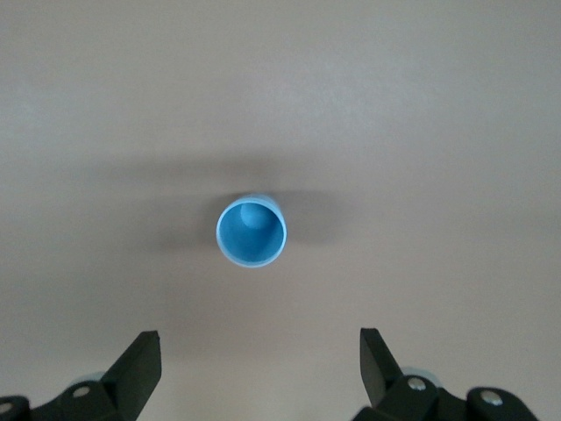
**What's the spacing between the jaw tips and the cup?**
12.3 inches.

